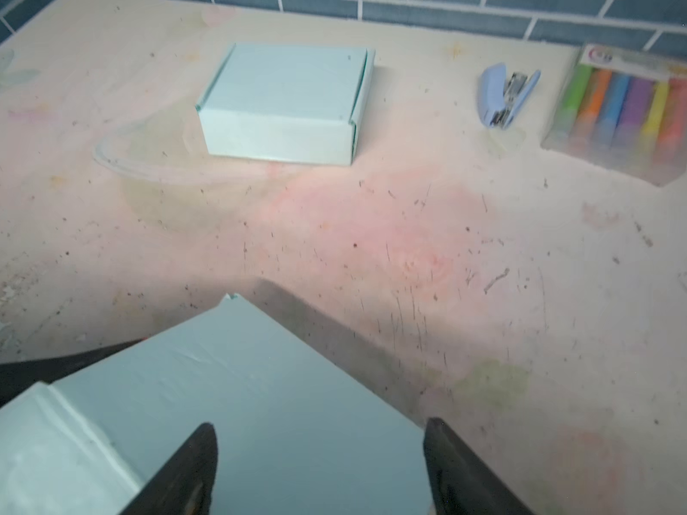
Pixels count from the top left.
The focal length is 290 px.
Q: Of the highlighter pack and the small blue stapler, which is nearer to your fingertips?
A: Looks like the small blue stapler.
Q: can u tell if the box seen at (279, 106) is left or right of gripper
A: Left, judging by the image.
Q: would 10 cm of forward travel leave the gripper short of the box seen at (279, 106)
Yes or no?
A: Yes
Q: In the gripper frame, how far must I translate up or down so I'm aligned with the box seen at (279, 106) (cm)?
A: That's 9.3 cm up, gripper frame.
